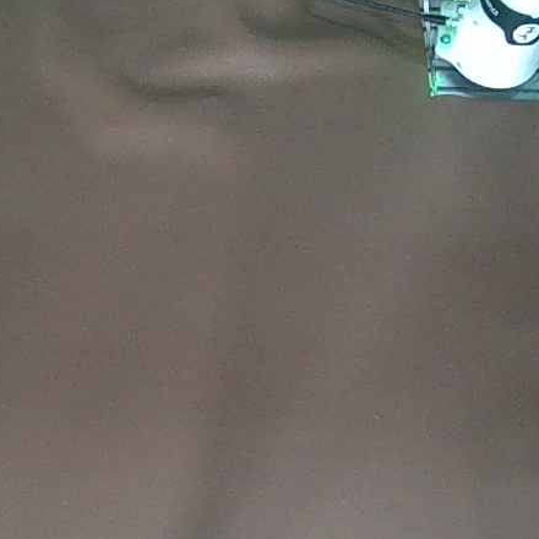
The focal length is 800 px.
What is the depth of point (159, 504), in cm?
104.4
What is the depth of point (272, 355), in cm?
110.7
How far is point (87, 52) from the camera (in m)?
1.251
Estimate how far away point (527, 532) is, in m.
1.032
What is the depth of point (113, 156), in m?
1.210
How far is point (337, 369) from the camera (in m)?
1.101
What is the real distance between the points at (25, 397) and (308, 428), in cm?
38.6
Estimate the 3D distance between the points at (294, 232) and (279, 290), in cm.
9.5
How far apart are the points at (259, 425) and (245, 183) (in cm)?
36.9
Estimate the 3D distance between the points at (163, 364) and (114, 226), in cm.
22.5
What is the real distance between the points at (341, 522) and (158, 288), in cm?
40.6
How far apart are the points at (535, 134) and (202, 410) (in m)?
0.674
